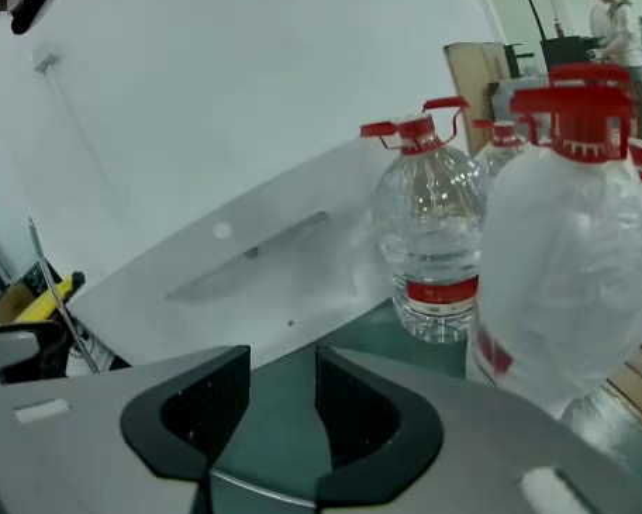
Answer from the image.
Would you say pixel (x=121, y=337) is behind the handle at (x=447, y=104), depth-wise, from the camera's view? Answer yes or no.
Yes.
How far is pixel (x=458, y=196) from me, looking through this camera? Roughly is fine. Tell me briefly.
Seen from the camera, pixel (x=458, y=196) lies at a depth of 31 cm.
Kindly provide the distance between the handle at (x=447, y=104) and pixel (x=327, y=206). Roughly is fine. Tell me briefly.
Between the handle at (x=447, y=104) and pixel (x=327, y=206), the distance is 31 cm.
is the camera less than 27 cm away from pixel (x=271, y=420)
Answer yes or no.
No.
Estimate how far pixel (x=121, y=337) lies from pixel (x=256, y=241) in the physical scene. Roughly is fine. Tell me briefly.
The estimated distance from pixel (x=121, y=337) to pixel (x=256, y=241) is 47 cm.
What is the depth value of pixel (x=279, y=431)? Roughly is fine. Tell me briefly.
Relative to the camera, pixel (x=279, y=431) sits at a depth of 46 cm.
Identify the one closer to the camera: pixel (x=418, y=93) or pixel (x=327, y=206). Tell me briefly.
Comparing how far pixel (x=418, y=93) and pixel (x=327, y=206) are from the camera, the nearer is pixel (x=327, y=206).
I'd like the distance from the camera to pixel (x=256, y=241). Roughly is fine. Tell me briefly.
The camera is separated from pixel (x=256, y=241) by 44 cm.
